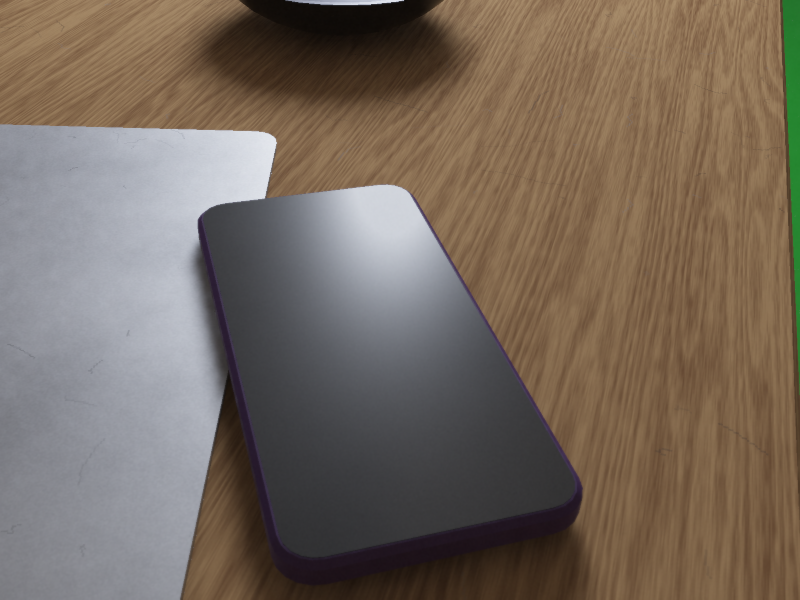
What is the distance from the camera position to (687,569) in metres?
0.215

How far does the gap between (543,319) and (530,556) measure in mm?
89

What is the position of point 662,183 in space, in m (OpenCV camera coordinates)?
(0.098, -0.043, 0.355)

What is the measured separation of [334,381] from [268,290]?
4.4cm

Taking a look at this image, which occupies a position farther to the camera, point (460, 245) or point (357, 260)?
point (460, 245)

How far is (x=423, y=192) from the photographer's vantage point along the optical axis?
13.55 inches

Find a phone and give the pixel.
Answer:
[373, 389]

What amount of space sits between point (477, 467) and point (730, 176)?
0.195 m

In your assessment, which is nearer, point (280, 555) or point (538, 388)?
point (280, 555)

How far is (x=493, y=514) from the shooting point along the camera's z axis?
0.212 meters

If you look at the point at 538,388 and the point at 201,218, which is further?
the point at 201,218

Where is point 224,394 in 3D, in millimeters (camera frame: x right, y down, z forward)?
(-47, 25, 254)

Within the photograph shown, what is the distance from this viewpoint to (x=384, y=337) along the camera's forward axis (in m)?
0.260

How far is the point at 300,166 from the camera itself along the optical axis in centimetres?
35.6

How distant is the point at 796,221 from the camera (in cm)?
150.8

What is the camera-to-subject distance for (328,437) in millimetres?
229

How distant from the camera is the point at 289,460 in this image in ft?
0.730

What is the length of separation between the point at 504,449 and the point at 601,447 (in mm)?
32
